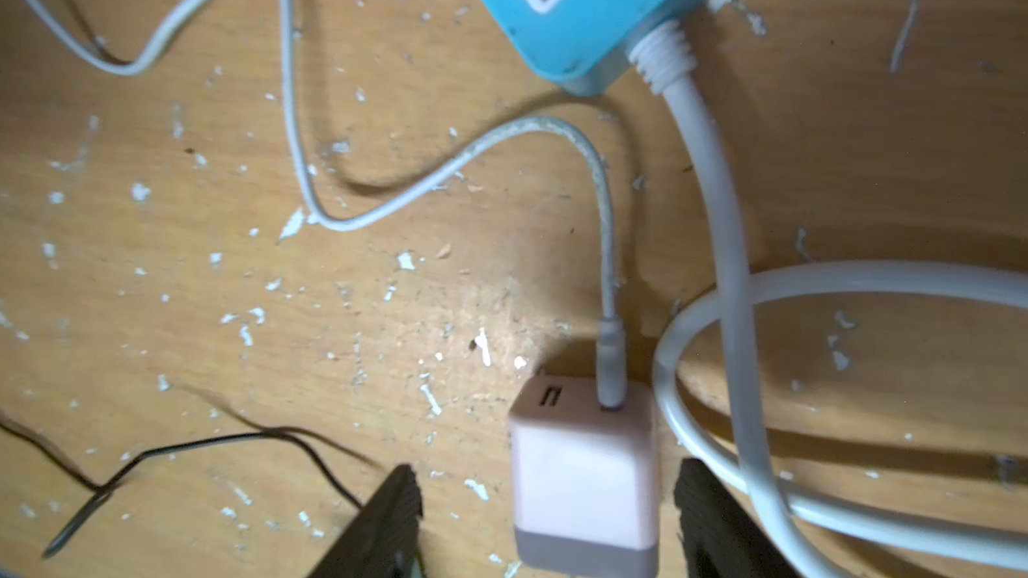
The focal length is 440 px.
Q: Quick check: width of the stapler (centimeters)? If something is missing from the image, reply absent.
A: absent
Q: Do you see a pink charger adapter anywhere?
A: yes
